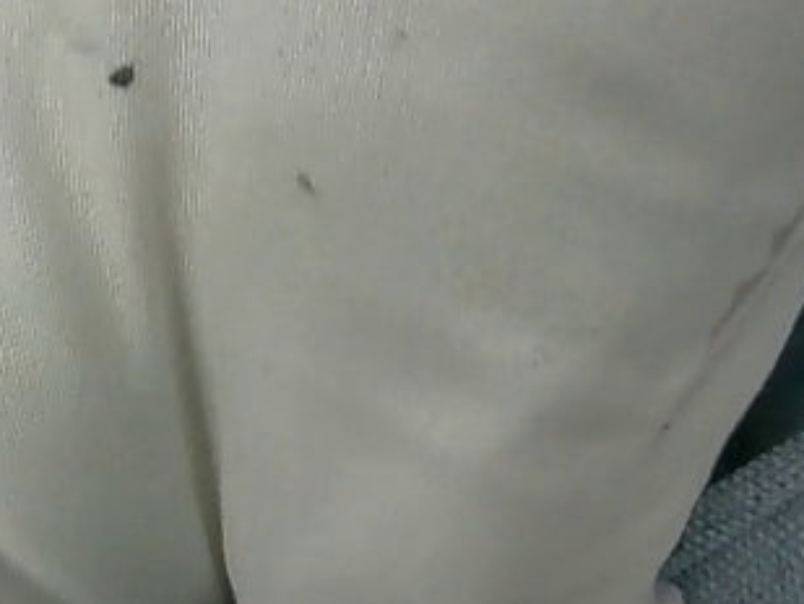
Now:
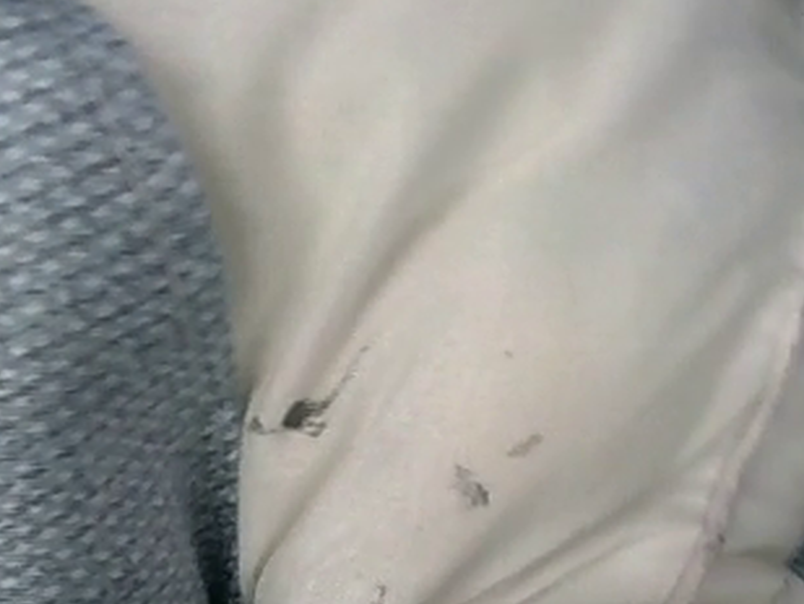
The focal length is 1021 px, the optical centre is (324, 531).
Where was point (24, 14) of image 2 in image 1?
out of view
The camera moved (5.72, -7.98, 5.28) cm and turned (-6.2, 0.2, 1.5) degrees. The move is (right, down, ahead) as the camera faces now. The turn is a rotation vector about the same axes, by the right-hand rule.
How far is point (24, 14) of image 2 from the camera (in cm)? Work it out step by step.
Same point in image 1: out of view, so can't triangulate
Estimated depth: about 9.8 cm
